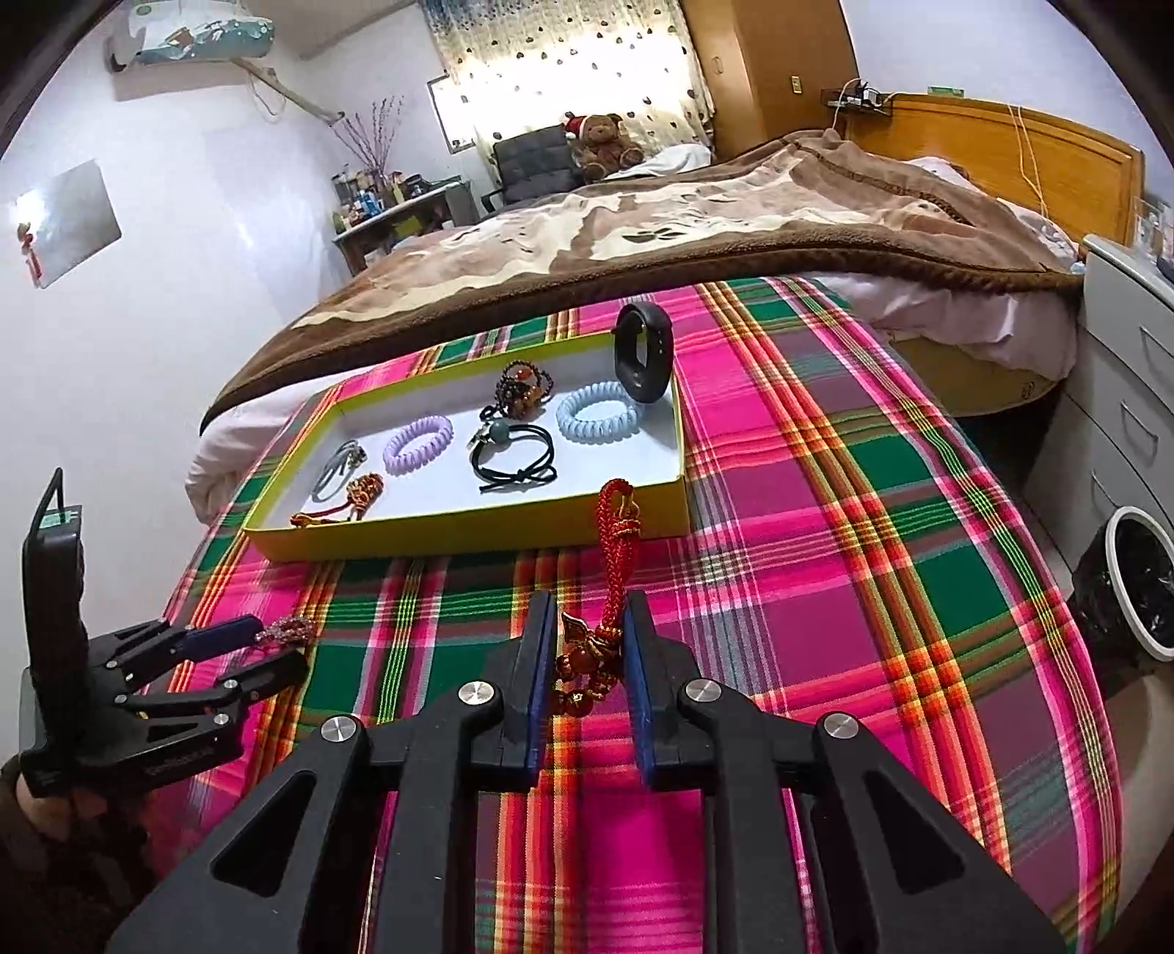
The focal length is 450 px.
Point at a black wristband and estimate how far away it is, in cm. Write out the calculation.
Location: (646, 382)
Endpoints: (643, 301), (643, 403)
Size in pixels = 403 - 301 = 102 px
Physical size ~ 5.6 cm
Depth = focal length * physical size / size in pixels = 450 * 5.6 / 102 = 24.7 cm
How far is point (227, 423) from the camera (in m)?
0.603
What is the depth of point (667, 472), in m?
0.222
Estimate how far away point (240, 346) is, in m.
1.341
